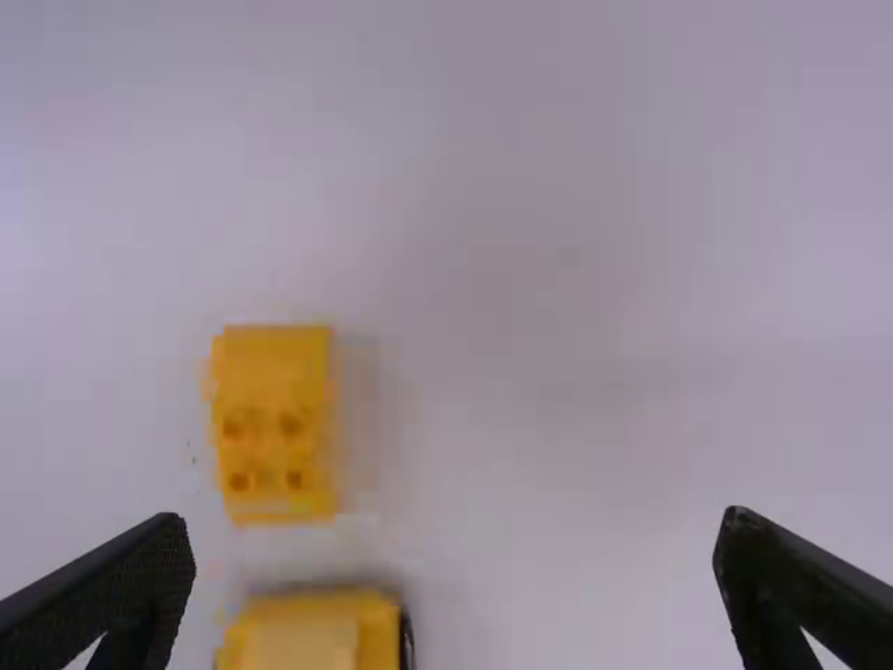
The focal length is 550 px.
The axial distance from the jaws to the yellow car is 3.5 cm.
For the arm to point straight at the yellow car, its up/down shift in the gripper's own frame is 7.1 cm down.
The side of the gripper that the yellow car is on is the left.
